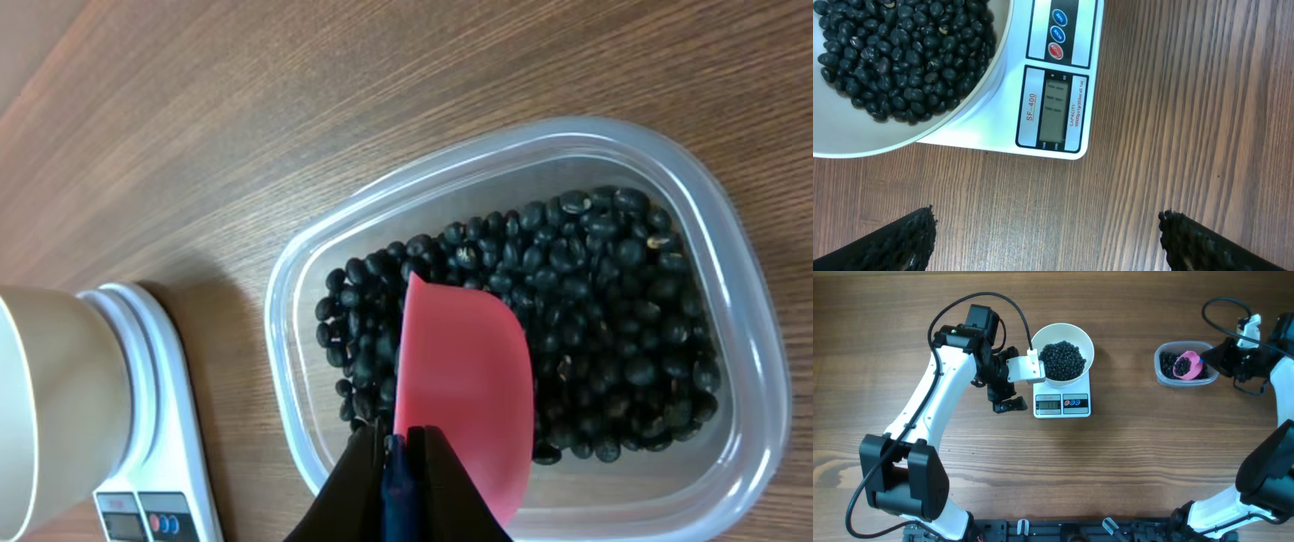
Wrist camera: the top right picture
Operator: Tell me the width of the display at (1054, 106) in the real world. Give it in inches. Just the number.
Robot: 0.8
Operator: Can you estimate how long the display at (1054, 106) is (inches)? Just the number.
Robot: 2.1
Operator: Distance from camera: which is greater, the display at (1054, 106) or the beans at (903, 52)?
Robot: display
